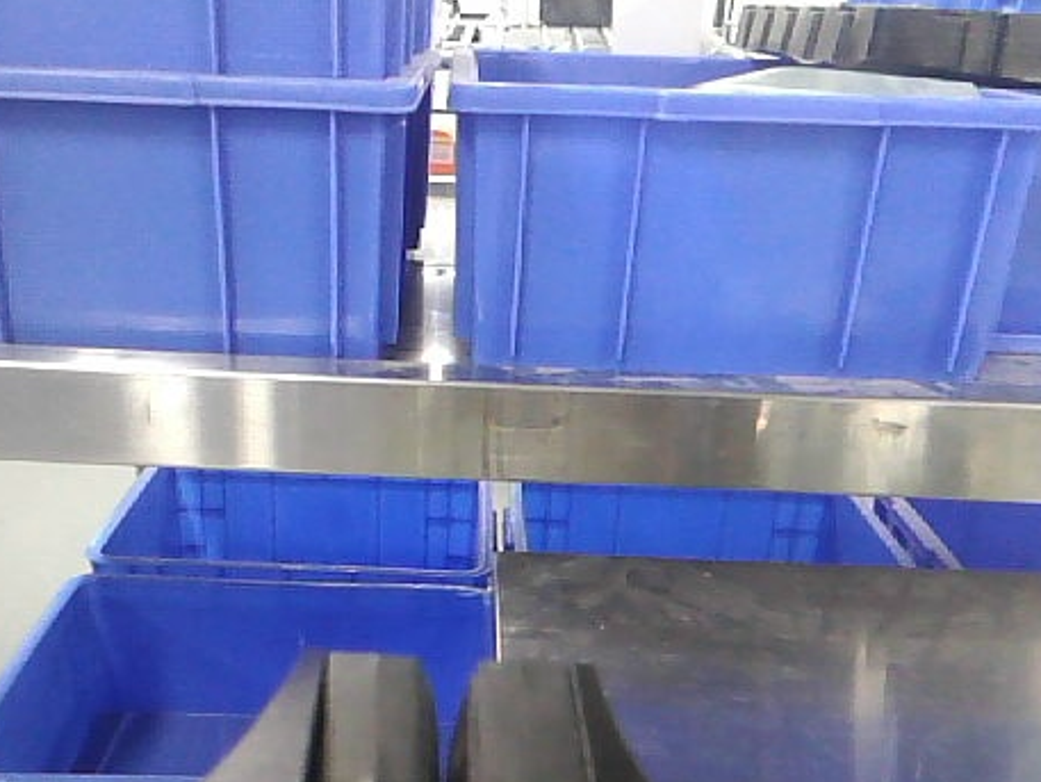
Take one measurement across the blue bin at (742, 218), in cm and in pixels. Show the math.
Real size ≈ 32.1 cm
Opposite edges: (459, 208), (1016, 229)
Size in the image = sqrt((1016 - 459)^2 + (229 - 208)^2) = 557 px
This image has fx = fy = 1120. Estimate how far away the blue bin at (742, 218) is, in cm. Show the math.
Depth = focal length * real size / size in the image = 1120 * 32.1 / 557 = 64.5 cm
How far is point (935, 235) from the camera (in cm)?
65.6
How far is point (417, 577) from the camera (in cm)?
114.1
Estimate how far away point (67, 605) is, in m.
1.063
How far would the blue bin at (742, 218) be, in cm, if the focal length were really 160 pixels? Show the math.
Depth = focal length * real size / size in the image = 160 * 32.1 / 557 = 9.2 cm
